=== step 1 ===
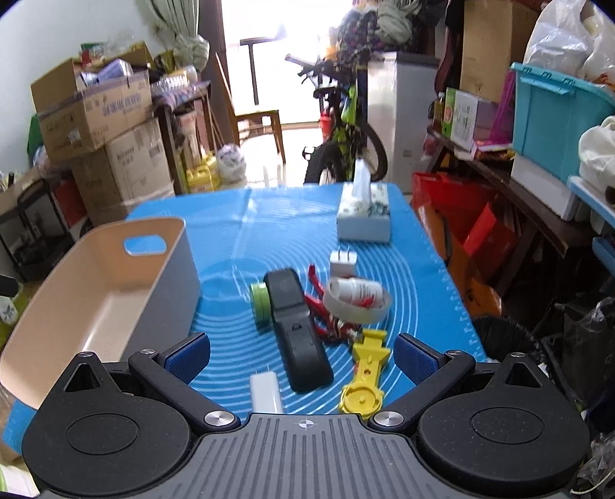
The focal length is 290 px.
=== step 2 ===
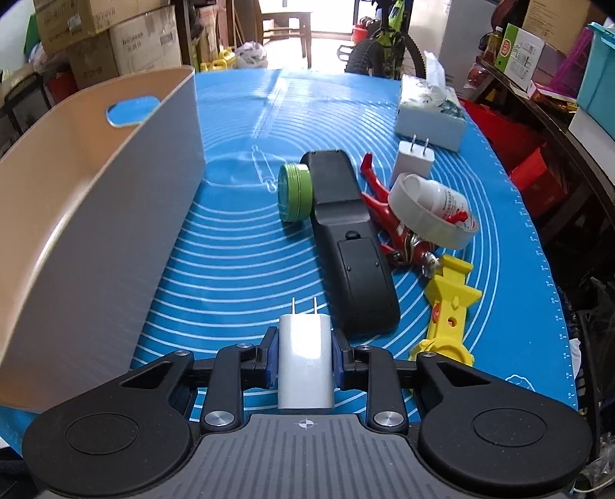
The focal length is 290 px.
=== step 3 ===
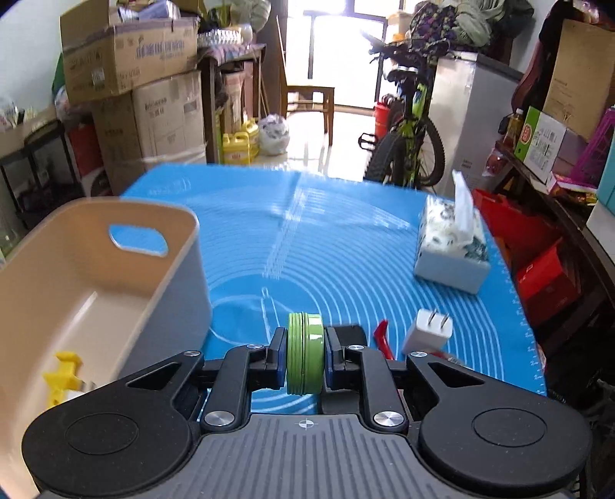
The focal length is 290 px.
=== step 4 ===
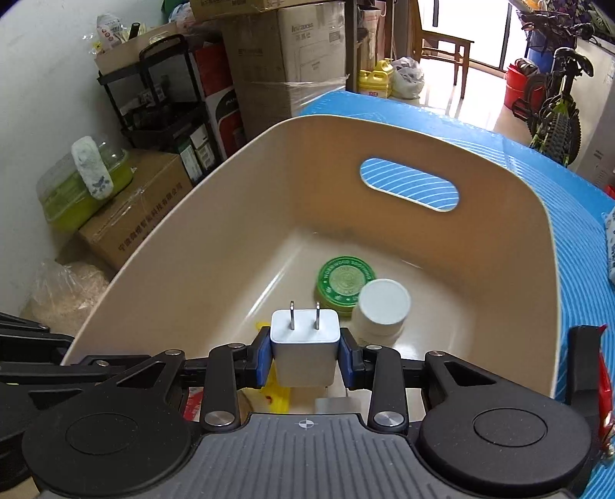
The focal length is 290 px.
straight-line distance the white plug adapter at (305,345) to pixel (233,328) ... 0.12 meters
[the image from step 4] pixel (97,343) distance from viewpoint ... 0.12 meters
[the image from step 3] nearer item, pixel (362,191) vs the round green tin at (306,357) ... The round green tin at (306,357)
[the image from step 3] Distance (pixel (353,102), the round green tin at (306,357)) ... 3.25 meters
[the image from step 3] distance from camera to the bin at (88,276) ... 0.28 meters
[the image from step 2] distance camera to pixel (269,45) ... 1.77 meters
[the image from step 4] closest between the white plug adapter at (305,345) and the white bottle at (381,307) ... The white plug adapter
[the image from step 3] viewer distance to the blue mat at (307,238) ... 0.39 meters
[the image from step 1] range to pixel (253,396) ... 0.24 meters
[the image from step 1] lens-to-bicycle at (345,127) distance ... 1.02 meters
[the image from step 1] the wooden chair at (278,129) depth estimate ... 1.94 meters
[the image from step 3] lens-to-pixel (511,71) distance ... 0.81 meters
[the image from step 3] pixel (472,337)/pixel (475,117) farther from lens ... Pixel (475,117)
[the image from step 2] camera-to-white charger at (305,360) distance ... 0.12 meters
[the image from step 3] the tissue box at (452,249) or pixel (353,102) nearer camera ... The tissue box at (452,249)
